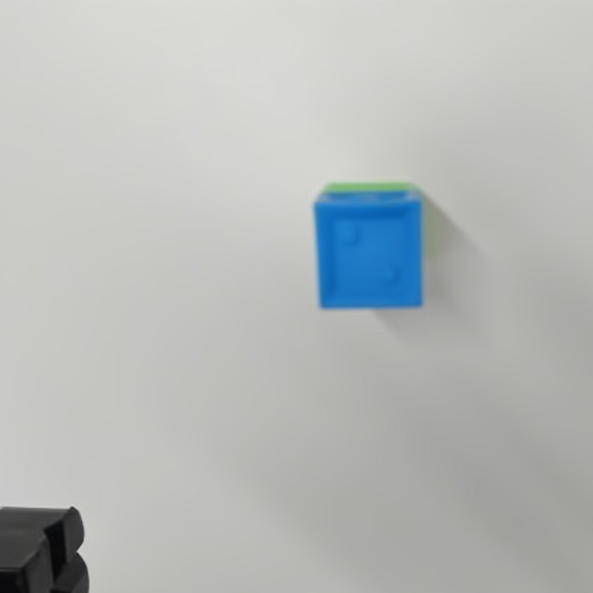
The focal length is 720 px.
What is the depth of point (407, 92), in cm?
43.9
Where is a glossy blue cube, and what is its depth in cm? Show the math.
Pixel: (368, 223)
Edges: (317, 246), (422, 246)
Size in pixels = 422 - 317 = 105 px
True size ≈ 5.2 cm
Depth = focal length · true size / size in pixels = 720 · 5.2 / 105 = 35.7 cm
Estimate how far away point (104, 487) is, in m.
0.51
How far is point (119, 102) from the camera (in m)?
0.44
